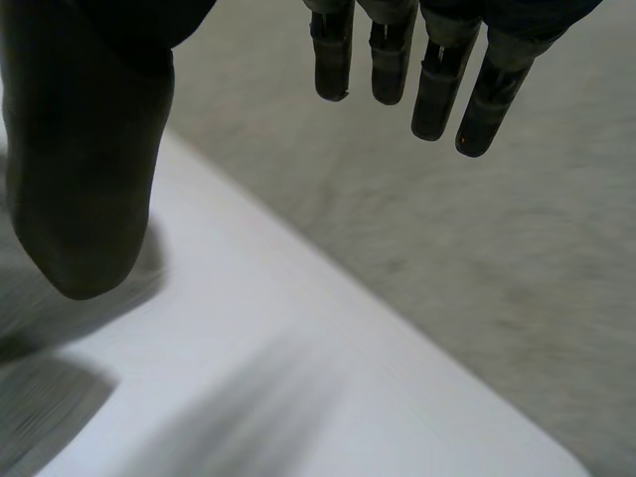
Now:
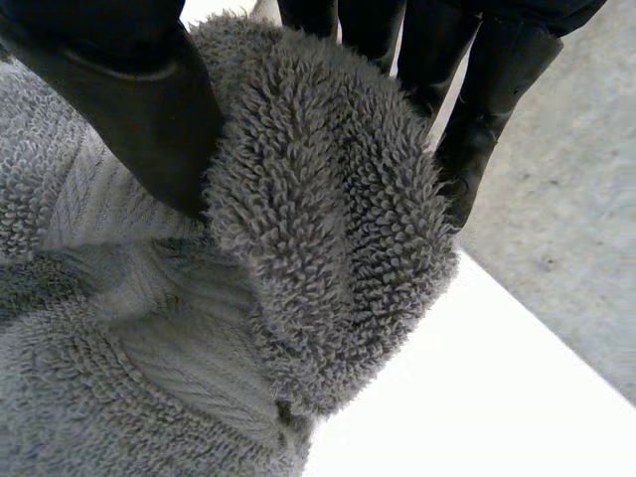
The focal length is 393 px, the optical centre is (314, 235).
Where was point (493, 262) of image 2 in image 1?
[356, 268]
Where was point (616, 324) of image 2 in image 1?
[450, 308]
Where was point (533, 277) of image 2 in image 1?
[387, 277]
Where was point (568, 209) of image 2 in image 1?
[405, 218]
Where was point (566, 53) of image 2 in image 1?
hidden
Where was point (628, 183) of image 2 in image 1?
[443, 194]
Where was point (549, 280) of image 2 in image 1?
[399, 278]
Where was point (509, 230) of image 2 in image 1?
[364, 239]
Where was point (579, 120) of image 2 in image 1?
[404, 145]
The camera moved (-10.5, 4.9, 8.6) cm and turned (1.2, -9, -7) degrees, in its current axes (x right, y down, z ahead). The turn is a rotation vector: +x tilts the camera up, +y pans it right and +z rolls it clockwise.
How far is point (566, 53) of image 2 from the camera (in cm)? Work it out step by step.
In image 1: hidden, so can't triangulate
Depth ≈ 55.2 cm
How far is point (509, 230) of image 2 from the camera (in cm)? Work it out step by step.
In image 1: (364, 239)
Lens distortion: small
With the camera's turn undone = (364, 239) rotated by (-1.2, 9, 7) degrees = (427, 258)
Disparity in x = 427 − 509 = -82 px
Pixels from centre = 427 − 314 = 113 px
Depth = (focal length × move right − pixels from centre × move ahead) ÷ disparity = (393 × (-10.5) − 113 × 8.6) ÷ (-82) = (-4126.5 − 971.8) ÷ (-82) = -5098.3 ÷ (-82) = 62.2 cm
